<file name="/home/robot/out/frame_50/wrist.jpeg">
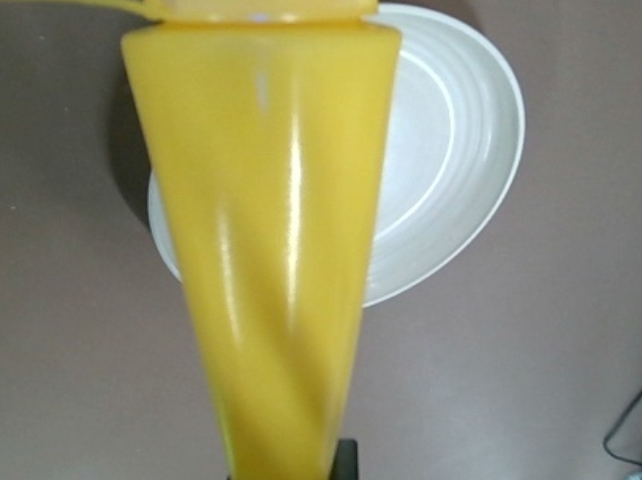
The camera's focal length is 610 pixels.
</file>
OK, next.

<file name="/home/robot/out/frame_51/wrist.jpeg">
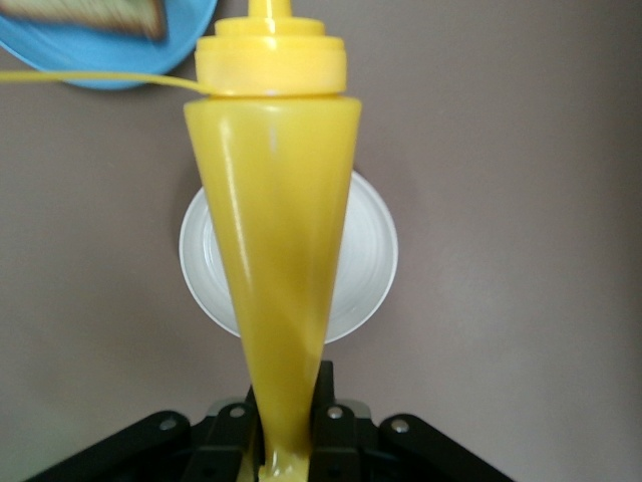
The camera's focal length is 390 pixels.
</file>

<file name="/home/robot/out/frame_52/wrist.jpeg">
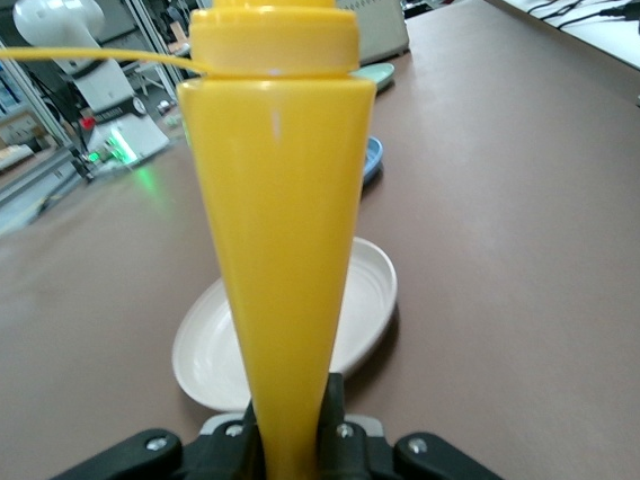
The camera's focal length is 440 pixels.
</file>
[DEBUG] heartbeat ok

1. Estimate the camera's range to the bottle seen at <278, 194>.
about 8.3cm
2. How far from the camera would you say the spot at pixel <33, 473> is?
about 34.9cm
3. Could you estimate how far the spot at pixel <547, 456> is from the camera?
about 22.1cm
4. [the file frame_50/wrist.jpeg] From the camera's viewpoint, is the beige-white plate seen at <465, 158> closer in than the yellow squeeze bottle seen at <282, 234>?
no
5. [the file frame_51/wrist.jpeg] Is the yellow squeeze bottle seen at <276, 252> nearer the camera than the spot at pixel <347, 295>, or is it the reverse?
the yellow squeeze bottle seen at <276, 252>
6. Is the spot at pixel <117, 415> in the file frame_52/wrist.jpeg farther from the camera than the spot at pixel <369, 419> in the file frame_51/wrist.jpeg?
yes
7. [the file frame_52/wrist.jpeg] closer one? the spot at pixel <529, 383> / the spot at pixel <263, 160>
the spot at pixel <263, 160>
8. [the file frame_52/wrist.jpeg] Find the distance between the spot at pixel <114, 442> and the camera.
about 34.5cm
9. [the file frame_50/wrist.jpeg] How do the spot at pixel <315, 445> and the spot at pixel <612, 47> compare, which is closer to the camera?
the spot at pixel <315, 445>
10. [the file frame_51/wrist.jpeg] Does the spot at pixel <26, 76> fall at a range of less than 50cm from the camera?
yes
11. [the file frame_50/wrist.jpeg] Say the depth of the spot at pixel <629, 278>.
about 52.1cm
